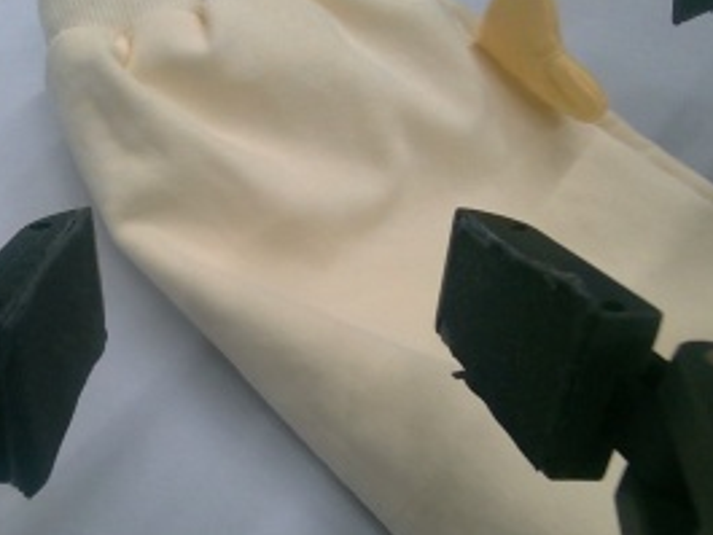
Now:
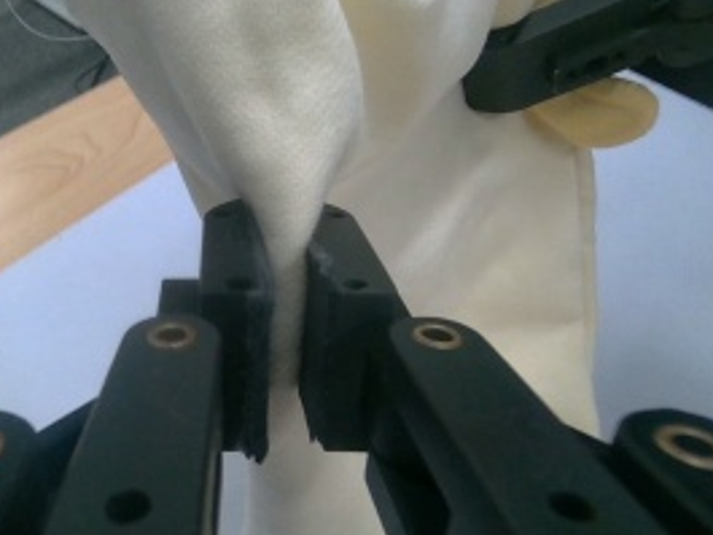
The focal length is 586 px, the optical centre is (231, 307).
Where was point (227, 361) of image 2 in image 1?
on the gripper
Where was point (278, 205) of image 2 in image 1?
moved
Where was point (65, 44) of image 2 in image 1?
out of view
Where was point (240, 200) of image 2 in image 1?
on the gripper
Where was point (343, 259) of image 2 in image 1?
on the gripper
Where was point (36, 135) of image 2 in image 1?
out of view
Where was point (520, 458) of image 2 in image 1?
on the gripper
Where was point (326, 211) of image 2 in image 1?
on the gripper
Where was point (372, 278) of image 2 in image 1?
on the gripper
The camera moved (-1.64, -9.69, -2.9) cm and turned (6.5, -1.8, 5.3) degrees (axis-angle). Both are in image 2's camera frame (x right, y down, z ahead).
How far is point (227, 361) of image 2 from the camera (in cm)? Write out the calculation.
Same point in image 1: it moves with the camera, so can't triangulate
Depth by eye ≈ 8.7 cm
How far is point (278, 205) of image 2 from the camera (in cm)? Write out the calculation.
Same point in image 1: it moved, so can't triangulate
Depth by eye ≈ 9.8 cm
